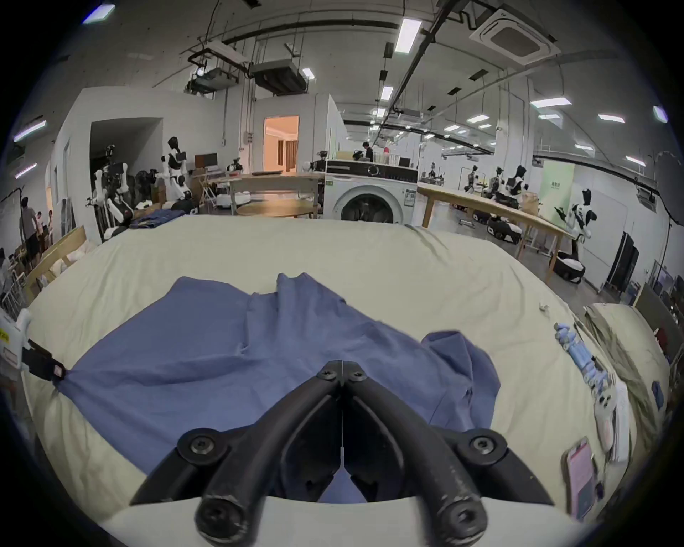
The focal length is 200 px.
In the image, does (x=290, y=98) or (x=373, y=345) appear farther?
(x=290, y=98)

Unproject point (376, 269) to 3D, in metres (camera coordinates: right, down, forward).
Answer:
(0.084, -0.011, 0.482)

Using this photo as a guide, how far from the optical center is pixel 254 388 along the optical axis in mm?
196

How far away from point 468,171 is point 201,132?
320.14 inches

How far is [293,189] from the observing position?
4.497ft

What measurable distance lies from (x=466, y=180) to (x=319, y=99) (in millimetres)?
5304

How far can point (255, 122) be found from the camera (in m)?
4.670

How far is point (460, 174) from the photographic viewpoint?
5.687 meters

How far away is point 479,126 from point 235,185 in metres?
8.551

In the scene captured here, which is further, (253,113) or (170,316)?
(253,113)

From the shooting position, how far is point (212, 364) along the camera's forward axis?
0.688 feet

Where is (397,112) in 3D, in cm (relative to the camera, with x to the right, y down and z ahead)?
(212.0, -612.7, 591.5)

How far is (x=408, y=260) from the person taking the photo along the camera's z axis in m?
0.534

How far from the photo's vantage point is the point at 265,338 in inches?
10.27

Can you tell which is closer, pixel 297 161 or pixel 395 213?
pixel 395 213

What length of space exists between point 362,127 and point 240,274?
26.966ft

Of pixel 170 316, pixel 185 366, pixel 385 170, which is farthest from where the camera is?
pixel 385 170

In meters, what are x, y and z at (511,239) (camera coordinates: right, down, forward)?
(3.256, -0.658, 2.979)

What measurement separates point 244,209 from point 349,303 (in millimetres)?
1625

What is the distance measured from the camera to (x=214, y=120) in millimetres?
3811

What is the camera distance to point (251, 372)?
0.698ft

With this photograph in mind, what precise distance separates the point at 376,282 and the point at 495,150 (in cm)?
707.0

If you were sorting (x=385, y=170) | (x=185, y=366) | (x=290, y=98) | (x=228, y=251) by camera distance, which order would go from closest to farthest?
(x=185, y=366) < (x=228, y=251) < (x=385, y=170) < (x=290, y=98)
